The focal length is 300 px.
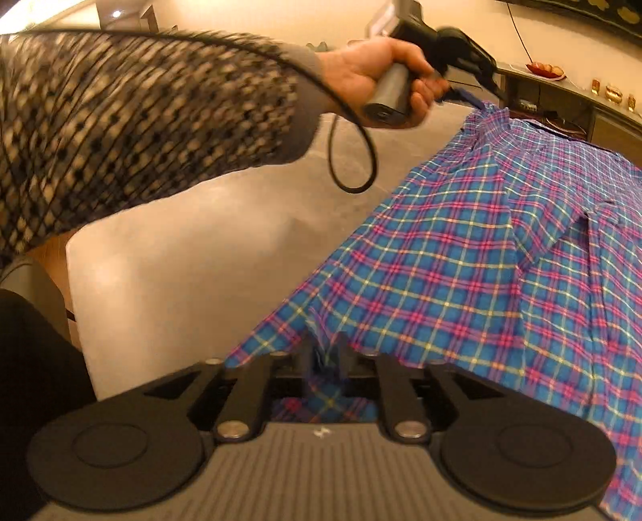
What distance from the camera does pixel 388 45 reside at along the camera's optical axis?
21.9 cm

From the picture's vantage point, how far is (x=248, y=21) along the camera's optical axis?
6.636 ft

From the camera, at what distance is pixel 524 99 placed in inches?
43.50

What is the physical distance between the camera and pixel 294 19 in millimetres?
1772

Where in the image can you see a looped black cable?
[353, 160]

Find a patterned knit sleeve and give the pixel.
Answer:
[140, 120]

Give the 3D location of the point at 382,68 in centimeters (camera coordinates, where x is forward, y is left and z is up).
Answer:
(22.6, -5.7, 18.6)

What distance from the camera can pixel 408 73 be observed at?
23.0 cm

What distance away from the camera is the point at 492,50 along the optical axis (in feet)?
3.674

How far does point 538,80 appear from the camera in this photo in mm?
887

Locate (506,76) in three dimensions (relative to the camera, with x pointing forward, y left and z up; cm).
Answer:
(98.8, -87.9, 92.2)

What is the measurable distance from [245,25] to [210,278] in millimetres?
3048

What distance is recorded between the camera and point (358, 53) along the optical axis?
212 millimetres
